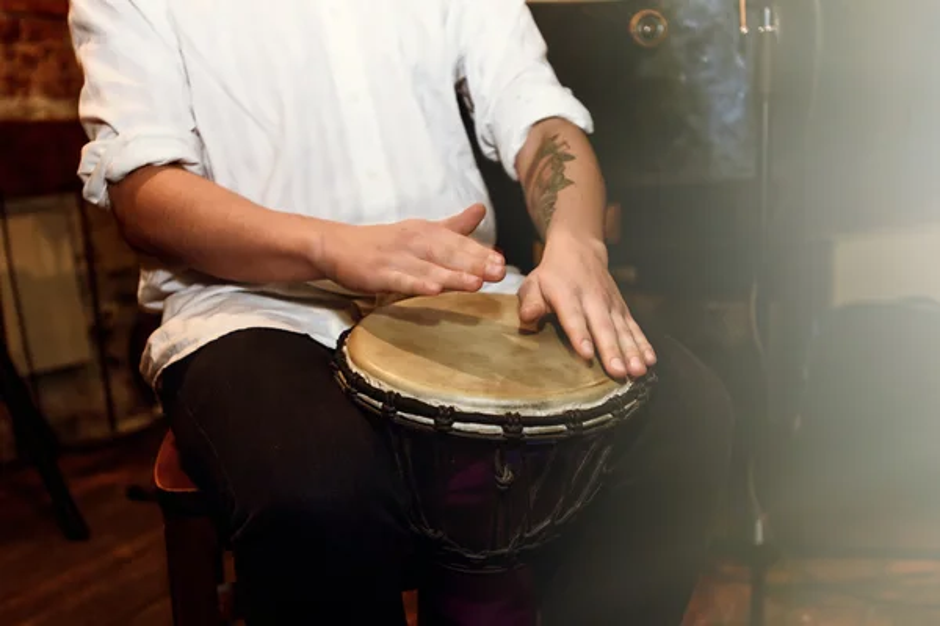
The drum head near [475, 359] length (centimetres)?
30 cm.
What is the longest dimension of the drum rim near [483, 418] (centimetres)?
30 cm.
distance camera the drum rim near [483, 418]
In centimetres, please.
129 cm.
